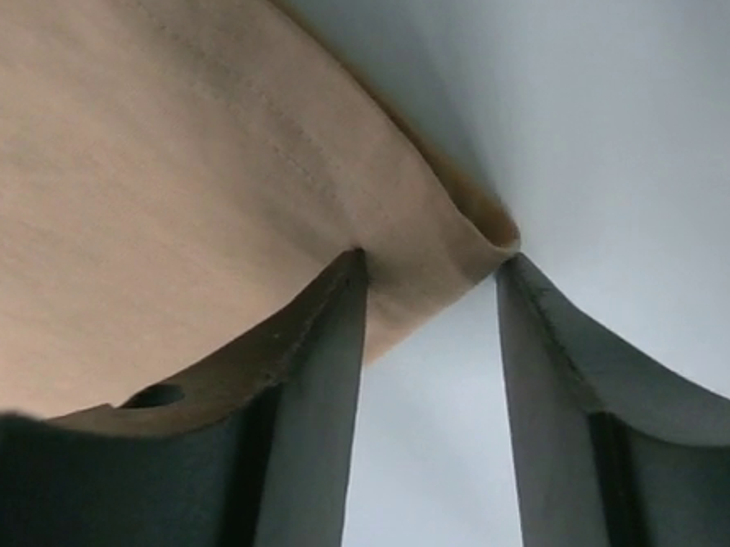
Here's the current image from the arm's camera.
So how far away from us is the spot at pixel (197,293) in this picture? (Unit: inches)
6.7
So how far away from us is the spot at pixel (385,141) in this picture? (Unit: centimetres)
13.9
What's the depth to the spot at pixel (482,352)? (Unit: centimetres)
16.6
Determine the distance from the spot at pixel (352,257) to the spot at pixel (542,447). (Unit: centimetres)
6.6
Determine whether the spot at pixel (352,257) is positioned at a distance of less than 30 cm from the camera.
yes
